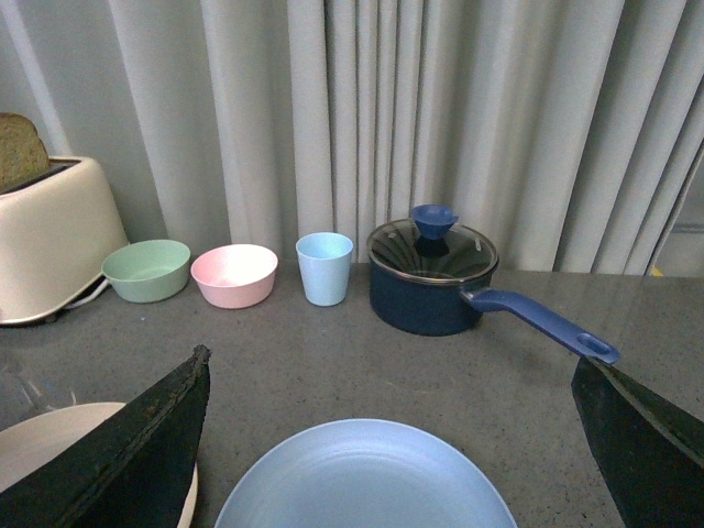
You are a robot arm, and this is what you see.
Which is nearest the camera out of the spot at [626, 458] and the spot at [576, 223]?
the spot at [626, 458]
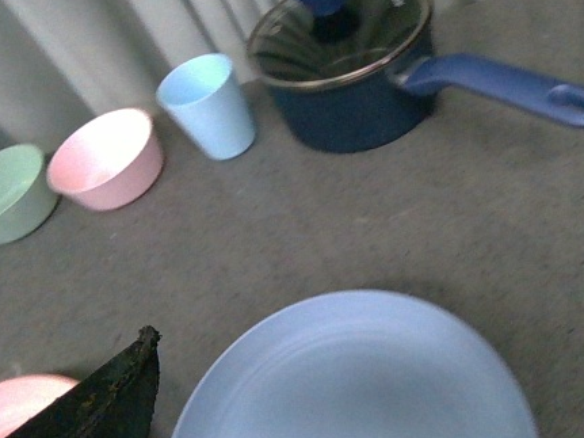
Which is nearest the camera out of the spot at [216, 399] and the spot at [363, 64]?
the spot at [216, 399]
